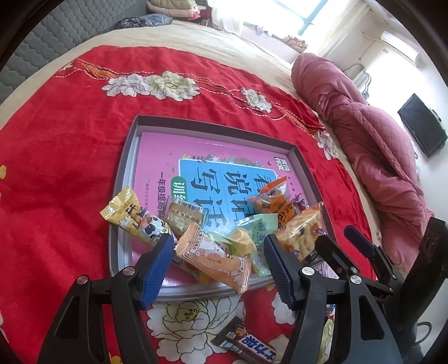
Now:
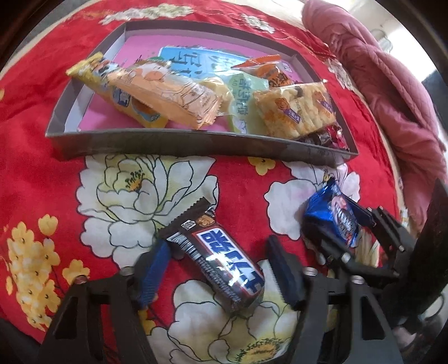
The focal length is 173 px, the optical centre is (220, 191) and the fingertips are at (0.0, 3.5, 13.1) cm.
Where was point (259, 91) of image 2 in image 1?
[273, 234]
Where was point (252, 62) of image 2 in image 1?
[265, 194]
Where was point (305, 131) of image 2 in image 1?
[302, 258]
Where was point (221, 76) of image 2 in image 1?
[245, 226]
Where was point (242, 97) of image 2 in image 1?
[259, 238]
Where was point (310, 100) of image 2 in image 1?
[308, 234]
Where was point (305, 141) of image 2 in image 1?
[301, 261]
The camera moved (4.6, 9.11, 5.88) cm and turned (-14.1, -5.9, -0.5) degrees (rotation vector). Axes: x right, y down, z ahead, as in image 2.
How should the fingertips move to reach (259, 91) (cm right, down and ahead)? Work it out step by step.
In image 1: (273, 234)
Lens distortion: too large to triangulate
Depth ≈ 12.8 cm
Right of the camera ≈ 3.3 cm
Down from the camera ≈ -8.6 cm
Offset = (right, down, depth) - fingertips = (3.3, -8.6, 12.8) - (0.0, 3.5, 13.1) = (3.3, -12.1, -0.3) cm
Would closing now pinch that exact spot? no
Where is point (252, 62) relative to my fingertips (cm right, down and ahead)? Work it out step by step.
In image 1: (265, 194)
Lens distortion: too large to triangulate
Depth ≈ 14.7 cm
Right of the camera ≈ 3.4 cm
Down from the camera ≈ -14.0 cm
Offset = (right, down, depth) - fingertips = (3.4, -14.0, 14.7) - (0.0, 3.5, 13.1) = (3.4, -17.5, 1.6) cm
Would closing now pinch that exact spot? no
